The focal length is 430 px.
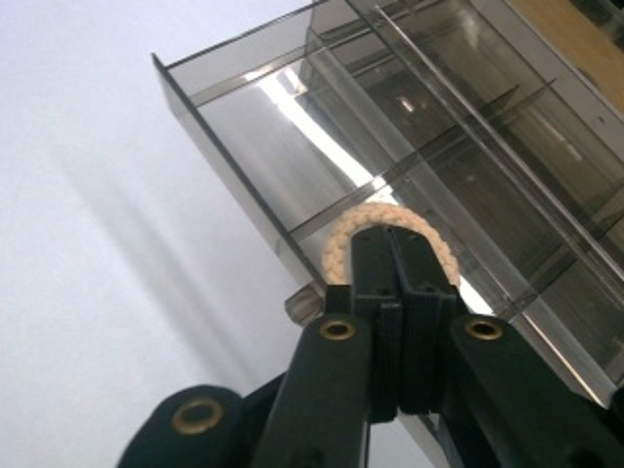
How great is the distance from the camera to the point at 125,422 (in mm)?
194

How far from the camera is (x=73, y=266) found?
8.51 inches

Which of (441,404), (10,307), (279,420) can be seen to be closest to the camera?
(279,420)

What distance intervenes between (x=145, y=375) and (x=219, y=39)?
0.685 ft

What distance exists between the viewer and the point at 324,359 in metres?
0.062

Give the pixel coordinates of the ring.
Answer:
[387, 219]

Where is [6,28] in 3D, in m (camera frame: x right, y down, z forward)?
(-0.176, -0.120, 0.262)

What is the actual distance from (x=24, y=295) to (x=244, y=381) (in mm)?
109

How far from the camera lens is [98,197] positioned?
23.1 cm

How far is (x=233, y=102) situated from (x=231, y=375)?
0.160m

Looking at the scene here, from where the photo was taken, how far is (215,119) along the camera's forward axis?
0.850 feet

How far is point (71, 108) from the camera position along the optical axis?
248 millimetres

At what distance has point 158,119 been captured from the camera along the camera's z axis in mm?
254

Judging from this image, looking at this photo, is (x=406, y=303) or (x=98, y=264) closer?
(x=406, y=303)

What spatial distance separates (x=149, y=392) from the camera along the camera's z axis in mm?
199

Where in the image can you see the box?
[541,166]

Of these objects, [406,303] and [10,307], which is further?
[10,307]

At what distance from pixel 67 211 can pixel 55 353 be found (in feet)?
0.232

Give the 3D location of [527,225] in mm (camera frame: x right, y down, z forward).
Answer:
(83, -3, 156)
